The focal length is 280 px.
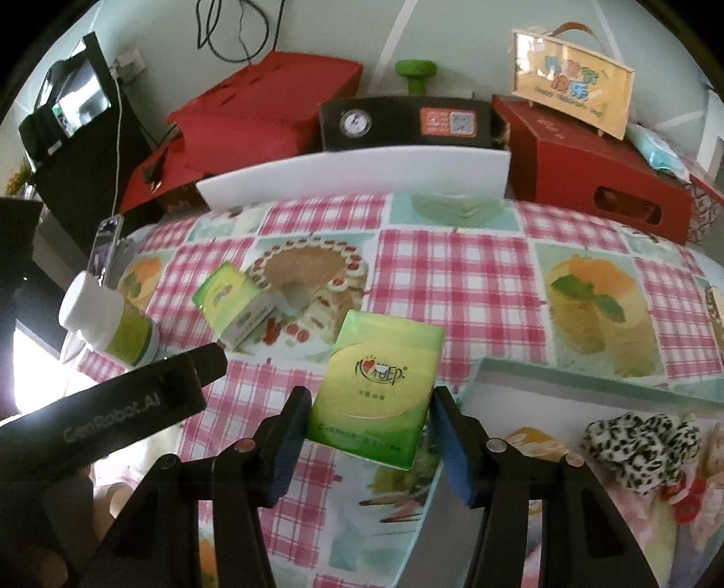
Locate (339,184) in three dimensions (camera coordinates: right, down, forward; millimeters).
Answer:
(-31, -151, 285)

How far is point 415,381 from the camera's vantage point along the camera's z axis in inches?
4.19

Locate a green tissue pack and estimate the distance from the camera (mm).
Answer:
[378,391], 106 mm

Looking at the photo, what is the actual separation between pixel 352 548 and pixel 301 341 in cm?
13.5

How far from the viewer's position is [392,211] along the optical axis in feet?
0.76

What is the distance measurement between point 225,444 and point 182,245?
24.7cm

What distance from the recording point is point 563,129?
24.3 cm

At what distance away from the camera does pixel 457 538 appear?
0.10 metres

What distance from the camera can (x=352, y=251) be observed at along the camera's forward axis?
0.21 metres

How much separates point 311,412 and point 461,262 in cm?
14.9

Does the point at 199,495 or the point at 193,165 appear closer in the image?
the point at 199,495

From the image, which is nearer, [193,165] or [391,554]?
[391,554]

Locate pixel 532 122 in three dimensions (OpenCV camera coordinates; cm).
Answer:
(22.2, -26.4, 25.4)

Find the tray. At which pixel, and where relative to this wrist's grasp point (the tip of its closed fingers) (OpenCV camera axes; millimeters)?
(588, 382), offset (119, -2, -17)

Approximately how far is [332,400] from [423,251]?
13.9 centimetres

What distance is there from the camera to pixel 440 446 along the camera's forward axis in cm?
9.7

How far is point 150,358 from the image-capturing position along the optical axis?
19.9cm

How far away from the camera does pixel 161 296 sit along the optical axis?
0.24 m
